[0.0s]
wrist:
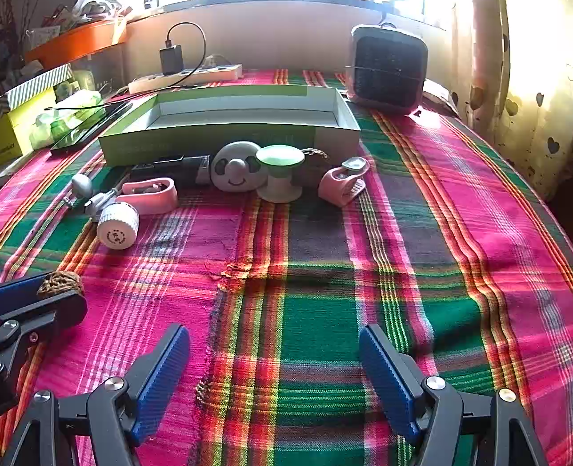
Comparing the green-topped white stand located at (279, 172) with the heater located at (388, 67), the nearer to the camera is the green-topped white stand.
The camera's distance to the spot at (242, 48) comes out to 58.0 centimetres.
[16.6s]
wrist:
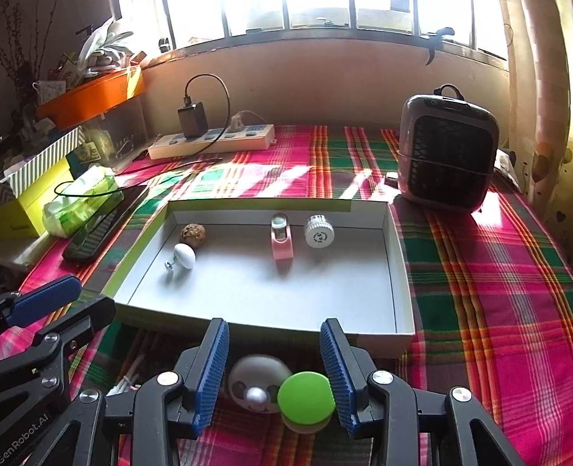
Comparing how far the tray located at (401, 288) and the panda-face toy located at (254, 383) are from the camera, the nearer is the panda-face toy.
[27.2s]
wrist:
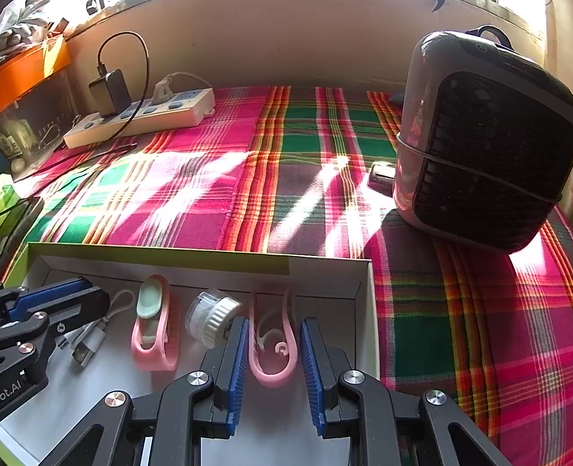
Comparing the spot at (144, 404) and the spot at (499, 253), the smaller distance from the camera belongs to the spot at (144, 404).
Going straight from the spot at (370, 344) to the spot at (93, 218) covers 24.0 centimetres.
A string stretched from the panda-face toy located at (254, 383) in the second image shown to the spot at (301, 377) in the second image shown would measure 2.9 centimetres.
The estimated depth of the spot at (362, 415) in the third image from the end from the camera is 9.2 centimetres.
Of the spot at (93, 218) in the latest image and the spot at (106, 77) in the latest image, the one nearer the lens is the spot at (93, 218) in the latest image.
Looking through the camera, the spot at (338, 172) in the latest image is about 22.3 centimetres away.
